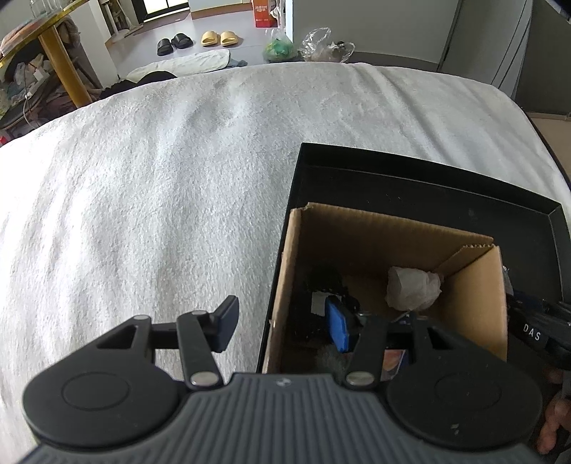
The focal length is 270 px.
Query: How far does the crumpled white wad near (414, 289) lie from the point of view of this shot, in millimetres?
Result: 176 mm
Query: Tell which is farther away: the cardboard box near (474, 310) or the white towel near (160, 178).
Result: the white towel
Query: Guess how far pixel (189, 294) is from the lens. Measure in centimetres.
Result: 22.7 cm
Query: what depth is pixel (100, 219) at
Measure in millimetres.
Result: 273 mm
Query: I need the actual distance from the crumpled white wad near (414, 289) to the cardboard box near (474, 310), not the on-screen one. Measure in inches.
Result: 2.0 in
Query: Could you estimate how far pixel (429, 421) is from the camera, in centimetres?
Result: 4.0 cm
